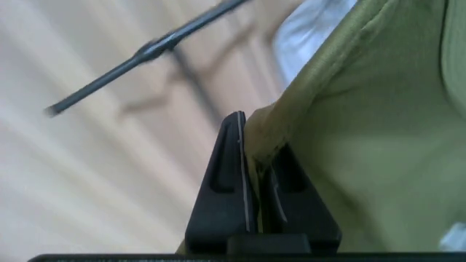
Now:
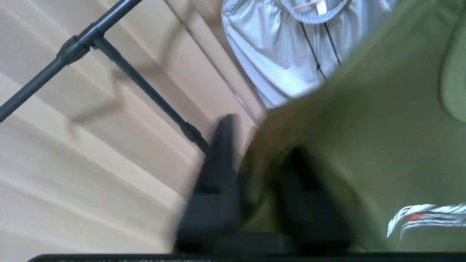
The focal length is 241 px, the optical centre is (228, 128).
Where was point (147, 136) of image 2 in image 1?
[183, 133]
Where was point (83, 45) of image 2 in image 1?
[161, 48]
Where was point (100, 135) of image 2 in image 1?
[144, 126]
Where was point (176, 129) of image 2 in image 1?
[212, 132]
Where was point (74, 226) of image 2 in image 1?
[100, 204]
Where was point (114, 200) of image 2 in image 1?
[140, 187]
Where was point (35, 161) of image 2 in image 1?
[82, 139]
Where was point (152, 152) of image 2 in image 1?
[184, 149]
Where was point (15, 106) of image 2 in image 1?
[90, 93]
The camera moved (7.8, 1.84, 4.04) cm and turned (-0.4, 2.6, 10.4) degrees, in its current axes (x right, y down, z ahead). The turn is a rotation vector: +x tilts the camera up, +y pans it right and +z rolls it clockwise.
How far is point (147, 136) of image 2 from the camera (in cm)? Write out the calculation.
Match in image 1: (183, 133)
Lens distortion: small
Without the rotation = (183, 133) rotated by (0.4, -2.6, -10.4) degrees = (173, 140)
Disparity in x = 173 − 147 = 26 px
Pixels from centre = 173 − 228 = -55 px
Depth = (focal length × move right − pixels from centre × move ahead) ÷ disparity = (241 × 7.8 − (-55) × 4.04) ÷ 26 = (1879.8 − (-222.2)) ÷ 26 = 2102 ÷ 26 = 80.8 cm
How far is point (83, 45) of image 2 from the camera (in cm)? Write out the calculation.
Match in image 1: (161, 48)
Lens distortion: small
Without the rotation = (161, 48) rotated by (0.4, -2.6, -10.4) degrees = (135, 60)
Disparity in x = 135 − 83 = 52 px
Pixels from centre = 135 − 228 = -93 px
Depth = (focal length × move right − pixels from centre × move ahead) ÷ disparity = (241 × 7.8 − (-93) × 4.04) ÷ 52 = (1879.8 − (-375.72)) ÷ 52 = 2255.52 ÷ 52 = 43.4 cm
